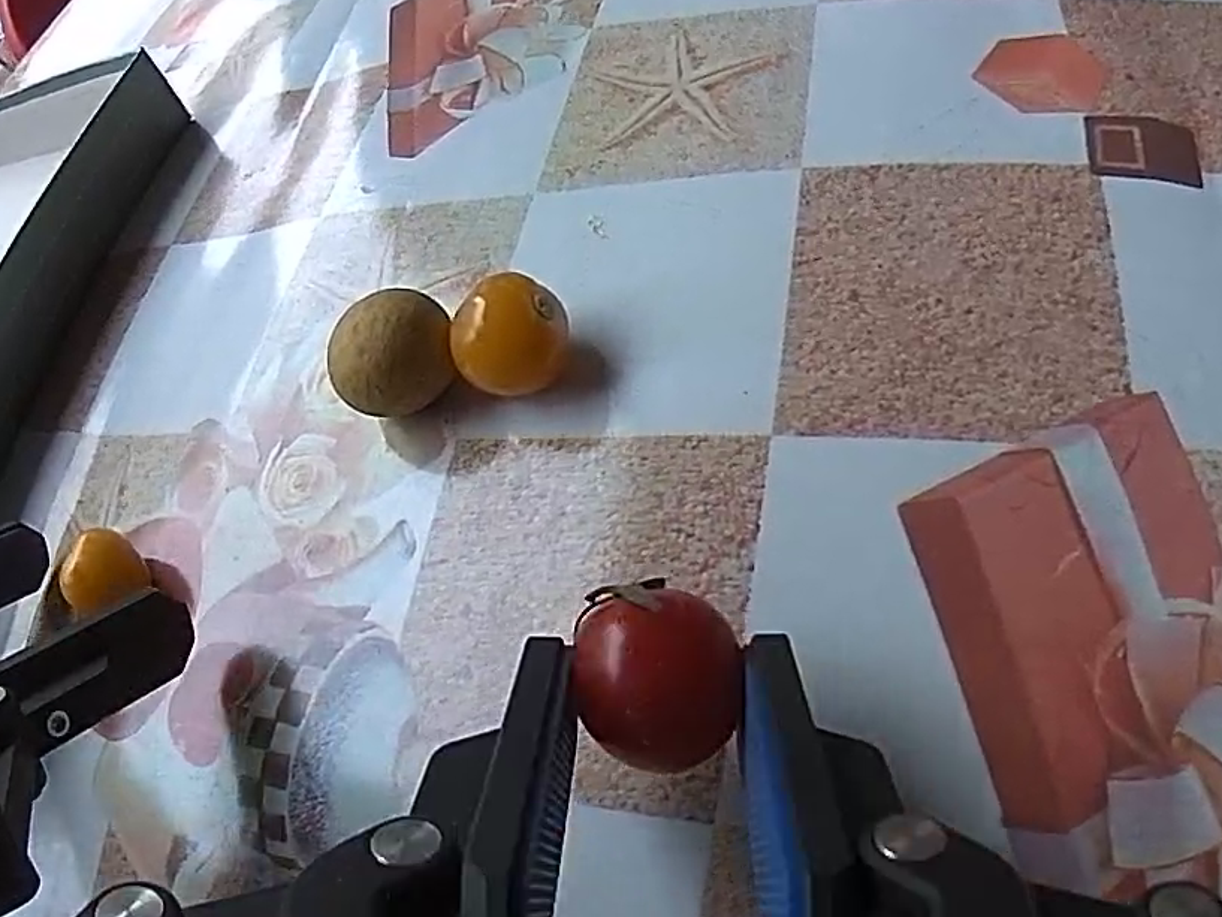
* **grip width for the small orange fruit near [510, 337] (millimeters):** 22
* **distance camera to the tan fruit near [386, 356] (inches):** 6.6
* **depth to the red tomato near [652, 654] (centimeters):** 11.1
